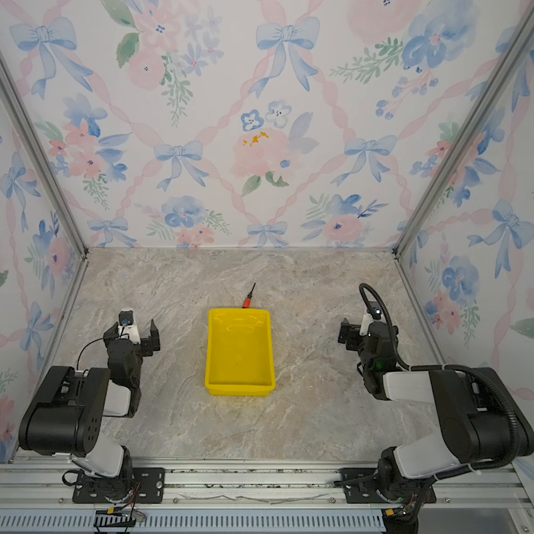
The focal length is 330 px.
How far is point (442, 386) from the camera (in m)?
0.495
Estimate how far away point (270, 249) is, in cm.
124.8
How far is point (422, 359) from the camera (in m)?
0.965
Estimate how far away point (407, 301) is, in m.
1.089
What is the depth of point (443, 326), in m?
1.030
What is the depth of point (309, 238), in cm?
122.8
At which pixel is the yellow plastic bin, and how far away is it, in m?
(240, 358), 0.955 m
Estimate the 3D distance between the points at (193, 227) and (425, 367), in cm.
82.4
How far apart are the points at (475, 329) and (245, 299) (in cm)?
64.0
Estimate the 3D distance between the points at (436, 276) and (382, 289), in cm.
16.2
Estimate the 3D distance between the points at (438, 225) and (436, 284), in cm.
18.7
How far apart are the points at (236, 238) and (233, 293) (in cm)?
23.7
